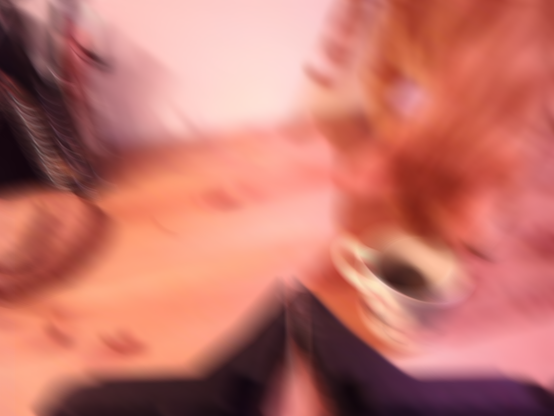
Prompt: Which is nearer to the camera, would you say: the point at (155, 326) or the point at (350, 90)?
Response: The point at (155, 326)

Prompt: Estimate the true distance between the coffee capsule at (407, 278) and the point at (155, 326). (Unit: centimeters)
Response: About 26.7 cm

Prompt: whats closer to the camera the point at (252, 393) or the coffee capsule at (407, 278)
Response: The point at (252, 393)

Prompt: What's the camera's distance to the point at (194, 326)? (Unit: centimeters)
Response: About 40.8 cm

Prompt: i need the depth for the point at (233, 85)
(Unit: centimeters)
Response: About 69.9 cm

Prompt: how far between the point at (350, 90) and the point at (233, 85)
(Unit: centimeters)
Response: About 22.9 cm

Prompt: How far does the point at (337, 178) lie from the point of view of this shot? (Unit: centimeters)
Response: About 60.6 cm

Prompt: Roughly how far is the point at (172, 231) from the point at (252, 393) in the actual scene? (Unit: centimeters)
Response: About 48.7 cm

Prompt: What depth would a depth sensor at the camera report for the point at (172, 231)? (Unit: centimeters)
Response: About 52.7 cm

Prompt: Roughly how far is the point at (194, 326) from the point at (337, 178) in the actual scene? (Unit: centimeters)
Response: About 31.7 cm

